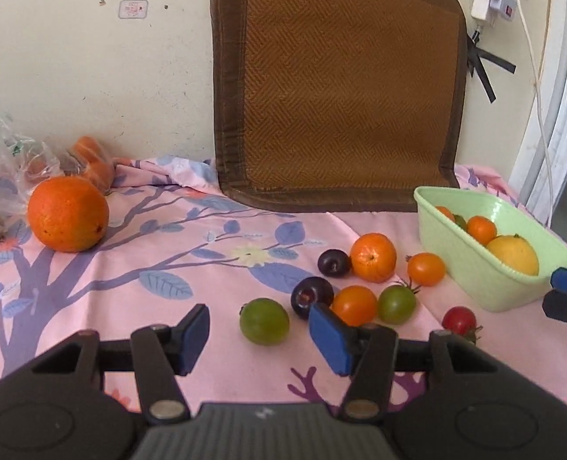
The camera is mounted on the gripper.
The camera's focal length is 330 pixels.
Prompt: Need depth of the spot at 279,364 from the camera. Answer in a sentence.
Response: In camera coordinates, the spot at 279,364 has a depth of 0.184 m.

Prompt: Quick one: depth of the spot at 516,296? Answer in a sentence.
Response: The spot at 516,296 sits 0.228 m from the camera.

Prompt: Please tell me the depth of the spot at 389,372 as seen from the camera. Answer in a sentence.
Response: Seen from the camera, the spot at 389,372 lies at a depth of 0.073 m.

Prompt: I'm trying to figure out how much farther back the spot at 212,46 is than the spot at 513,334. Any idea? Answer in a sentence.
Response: The spot at 212,46 is more remote from the camera than the spot at 513,334 by 0.115 m.

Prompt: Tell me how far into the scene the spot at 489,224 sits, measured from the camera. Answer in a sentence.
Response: The distance from the camera to the spot at 489,224 is 0.336 m.

